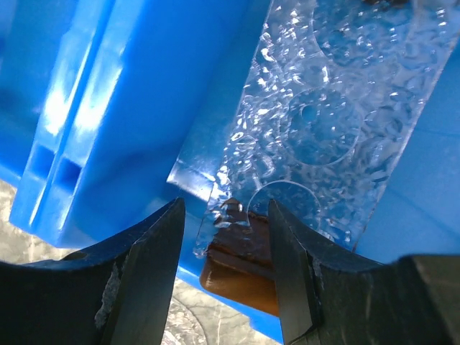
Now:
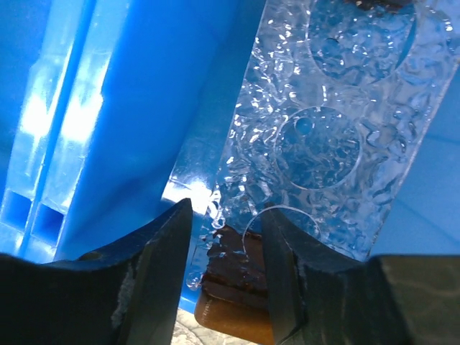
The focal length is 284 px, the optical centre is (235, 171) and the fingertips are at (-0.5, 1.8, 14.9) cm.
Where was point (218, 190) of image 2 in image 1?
[225, 165]
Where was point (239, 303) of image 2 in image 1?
[242, 270]
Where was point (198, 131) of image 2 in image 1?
[205, 117]
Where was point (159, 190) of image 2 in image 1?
[166, 170]
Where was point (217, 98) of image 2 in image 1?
[224, 86]
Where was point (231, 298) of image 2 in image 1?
[235, 265]
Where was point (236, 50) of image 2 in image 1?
[245, 42]
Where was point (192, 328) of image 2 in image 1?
[190, 306]
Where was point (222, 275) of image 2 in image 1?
[227, 245]
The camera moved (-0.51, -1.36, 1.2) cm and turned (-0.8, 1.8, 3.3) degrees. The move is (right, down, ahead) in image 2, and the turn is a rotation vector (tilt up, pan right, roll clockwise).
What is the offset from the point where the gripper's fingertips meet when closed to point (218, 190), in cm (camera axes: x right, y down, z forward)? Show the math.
In image 1: (225, 165)
Lens distortion: small
With the camera's turn undone = (225, 165) rotated by (0.8, -1.8, -3.3) degrees = (216, 162)
Shift in y = 162 - 190 = -28 px
Pixels from centre = 162 - 171 = -9 px
Depth = (focal length * move down - pixels from centre * move ahead) / shift = (284 * (-1.36) - (-9) * 1.2) / (-28) = (-386.24 - (-10.8)) / (-28) = -375.44 / (-28) = 13.4 cm
Right of the camera = (x - centre x) * depth / focal length = (218 - 235) * 13.4 / 284 = -0.8 cm
Down from the camera = (y - centre y) * depth / focal length = (190 - 171) * 13.4 / 284 = 0.9 cm
Offset = (right, down, depth) - fingertips = (-0.8, 0.9, 13.4) - (-0.5, 1.8, 14.9) = (-0.3, -0.9, -1.5) cm
Between the fingers? maybe
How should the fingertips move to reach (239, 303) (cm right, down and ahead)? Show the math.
In image 1: (242, 270)
Lens distortion: small
With the camera's turn undone = (242, 270) rotated by (0.8, -1.8, -3.3) degrees = (239, 265)
Shift in y = 265 - 303 = -38 px
Pixels from centre = 265 - 171 = 94 px
Depth = (focal length * move down - pixels from centre * move ahead) / shift = (284 * (-1.36) - 94 * 1.2) / (-38) = (-386.24 - 112.8) / (-38) = -499.04 / (-38) = 13.1 cm
Right of the camera = (x - centre x) * depth / focal length = (239 - 235) * 13.1 / 284 = 0.2 cm
Down from the camera = (y - centre y) * depth / focal length = (303 - 171) * 13.1 / 284 = 6.1 cm
Offset = (right, down, depth) - fingertips = (0.2, 6.1, 13.1) - (-0.5, 1.8, 14.9) = (0.7, 4.3, -1.8) cm
Between the fingers? maybe
